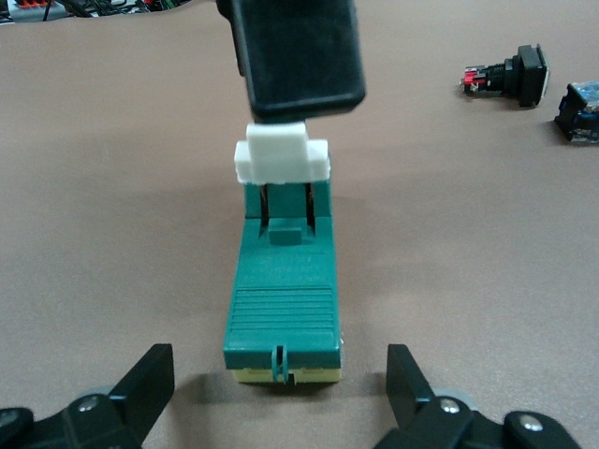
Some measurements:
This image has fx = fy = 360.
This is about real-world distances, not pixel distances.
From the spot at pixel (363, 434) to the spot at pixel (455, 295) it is 8 cm.
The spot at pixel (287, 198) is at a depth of 17 cm.
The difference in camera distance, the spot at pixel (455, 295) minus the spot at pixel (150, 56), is -27 cm.
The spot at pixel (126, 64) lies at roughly 43 cm from the camera.
